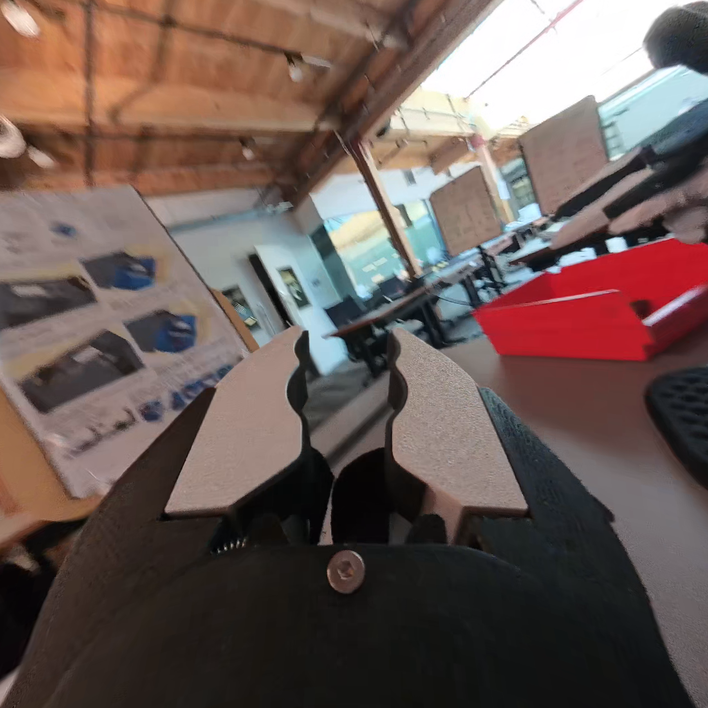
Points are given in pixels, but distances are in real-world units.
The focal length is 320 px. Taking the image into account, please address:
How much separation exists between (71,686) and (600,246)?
164.1cm

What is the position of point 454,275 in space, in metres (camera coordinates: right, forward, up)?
(1.094, 3.491, 0.853)

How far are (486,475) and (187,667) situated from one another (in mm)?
59

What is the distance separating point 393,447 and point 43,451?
48.7cm

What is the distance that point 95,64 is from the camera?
97.21 inches

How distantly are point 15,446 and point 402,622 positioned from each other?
514mm

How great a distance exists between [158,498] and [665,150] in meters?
0.413

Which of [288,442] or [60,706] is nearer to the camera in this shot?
[60,706]

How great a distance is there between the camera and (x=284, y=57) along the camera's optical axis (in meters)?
3.295

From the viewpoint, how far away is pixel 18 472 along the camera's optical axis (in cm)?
35.2

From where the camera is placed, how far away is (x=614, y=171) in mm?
322

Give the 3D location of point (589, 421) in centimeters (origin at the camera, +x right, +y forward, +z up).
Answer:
(25.4, 34.5, -7.4)

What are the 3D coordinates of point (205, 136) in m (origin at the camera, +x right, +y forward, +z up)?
(-1.798, 3.790, 2.615)

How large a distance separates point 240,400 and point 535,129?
1.567 meters

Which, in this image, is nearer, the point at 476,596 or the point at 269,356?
the point at 476,596

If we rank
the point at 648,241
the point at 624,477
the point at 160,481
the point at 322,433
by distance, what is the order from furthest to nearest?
the point at 322,433, the point at 648,241, the point at 624,477, the point at 160,481

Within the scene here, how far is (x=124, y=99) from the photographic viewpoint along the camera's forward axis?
2660 millimetres

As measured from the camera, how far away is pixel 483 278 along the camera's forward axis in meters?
4.753

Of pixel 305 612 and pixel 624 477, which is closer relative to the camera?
pixel 305 612

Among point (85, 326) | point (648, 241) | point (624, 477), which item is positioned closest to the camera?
point (624, 477)

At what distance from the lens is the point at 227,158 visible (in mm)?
4436

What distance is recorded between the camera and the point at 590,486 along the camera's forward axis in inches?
10.65

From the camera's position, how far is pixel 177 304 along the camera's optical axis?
50.9 cm
